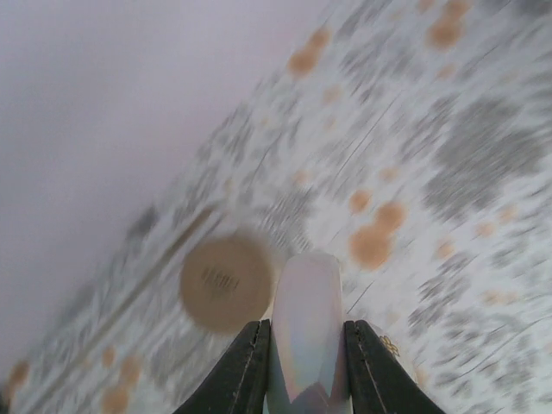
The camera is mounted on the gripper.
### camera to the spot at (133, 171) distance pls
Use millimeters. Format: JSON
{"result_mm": 465}

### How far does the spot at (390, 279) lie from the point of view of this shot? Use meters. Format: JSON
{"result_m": 0.397}

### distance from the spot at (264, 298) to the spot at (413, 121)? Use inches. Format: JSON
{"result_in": 10.7}

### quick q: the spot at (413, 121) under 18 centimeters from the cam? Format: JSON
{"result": false}

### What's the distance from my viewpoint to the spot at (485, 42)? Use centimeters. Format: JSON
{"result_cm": 42.6}

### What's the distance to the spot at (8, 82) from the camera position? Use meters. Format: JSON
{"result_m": 0.307}

